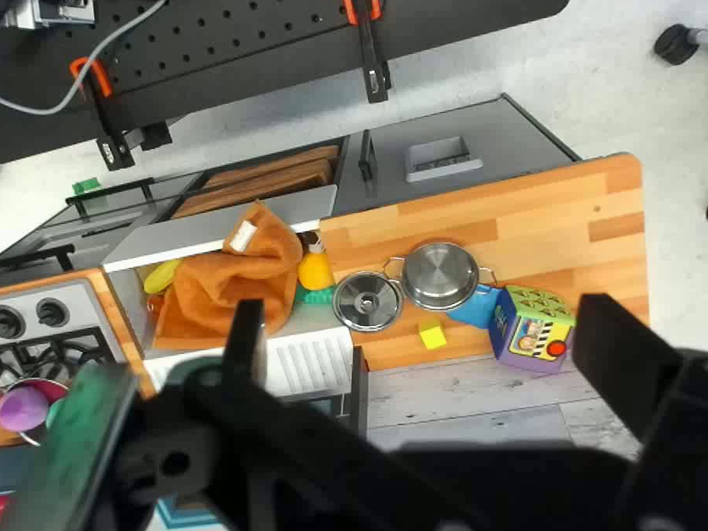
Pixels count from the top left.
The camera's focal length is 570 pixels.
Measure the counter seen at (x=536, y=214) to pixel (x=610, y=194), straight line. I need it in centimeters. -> 8.9
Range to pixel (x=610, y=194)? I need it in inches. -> 28.2
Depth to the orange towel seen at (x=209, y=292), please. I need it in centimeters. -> 80.1
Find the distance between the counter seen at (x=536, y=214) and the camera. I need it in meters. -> 0.733
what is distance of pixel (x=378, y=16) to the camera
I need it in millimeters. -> 497
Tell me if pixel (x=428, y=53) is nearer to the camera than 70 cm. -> no
